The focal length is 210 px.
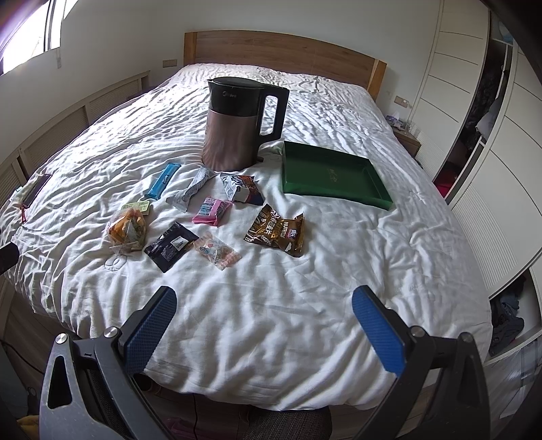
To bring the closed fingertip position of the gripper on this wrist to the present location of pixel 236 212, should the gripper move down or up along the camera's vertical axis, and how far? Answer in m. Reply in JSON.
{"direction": "up", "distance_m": 0.064}

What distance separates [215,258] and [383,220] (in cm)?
40.3

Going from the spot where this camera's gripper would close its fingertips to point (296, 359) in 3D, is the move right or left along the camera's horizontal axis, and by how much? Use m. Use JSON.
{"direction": "right", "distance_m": 0.044}

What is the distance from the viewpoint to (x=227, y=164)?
1.697 ft

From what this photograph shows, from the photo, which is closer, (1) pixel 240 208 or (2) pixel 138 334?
(2) pixel 138 334

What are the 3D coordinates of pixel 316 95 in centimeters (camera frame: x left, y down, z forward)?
(-36.3, -91.2, 120.9)

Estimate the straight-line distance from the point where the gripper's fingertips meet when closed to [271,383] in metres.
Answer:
0.207

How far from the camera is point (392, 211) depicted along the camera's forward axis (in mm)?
487

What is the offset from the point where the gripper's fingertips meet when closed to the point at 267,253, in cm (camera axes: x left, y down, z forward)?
(-0.5, 0.9, 23.2)

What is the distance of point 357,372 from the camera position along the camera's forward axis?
0.233 m

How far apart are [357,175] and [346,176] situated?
48 millimetres

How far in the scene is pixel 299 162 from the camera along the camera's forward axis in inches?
22.84

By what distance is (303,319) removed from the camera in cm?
28.3

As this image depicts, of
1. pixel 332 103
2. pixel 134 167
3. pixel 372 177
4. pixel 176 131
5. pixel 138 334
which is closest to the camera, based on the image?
pixel 138 334

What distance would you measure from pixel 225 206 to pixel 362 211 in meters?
0.320

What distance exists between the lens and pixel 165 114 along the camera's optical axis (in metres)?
0.734

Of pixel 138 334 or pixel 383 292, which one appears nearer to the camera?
pixel 138 334

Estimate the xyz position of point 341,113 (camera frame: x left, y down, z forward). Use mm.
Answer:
(-445, -647, 1014)

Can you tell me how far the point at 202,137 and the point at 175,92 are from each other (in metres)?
0.699

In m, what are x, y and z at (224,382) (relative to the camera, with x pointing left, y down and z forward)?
(0.055, 0.214, 0.224)

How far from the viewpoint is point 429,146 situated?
1327 millimetres

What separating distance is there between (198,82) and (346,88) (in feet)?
3.648

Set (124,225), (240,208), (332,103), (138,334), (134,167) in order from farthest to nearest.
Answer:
(332,103) > (134,167) > (240,208) > (124,225) > (138,334)

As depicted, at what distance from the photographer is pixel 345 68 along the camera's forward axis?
133.3 centimetres

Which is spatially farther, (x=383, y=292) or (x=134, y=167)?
(x=134, y=167)

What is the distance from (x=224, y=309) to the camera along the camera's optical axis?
0.280 m

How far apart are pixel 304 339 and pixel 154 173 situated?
0.486m
